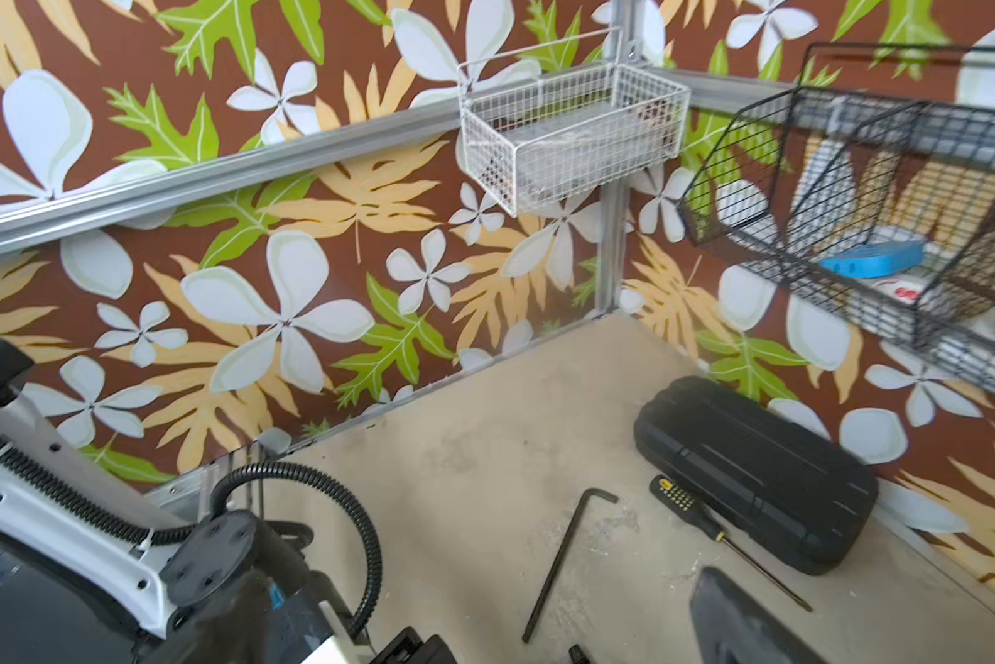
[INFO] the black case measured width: 14.2 cm.
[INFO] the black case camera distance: 49.2 cm.
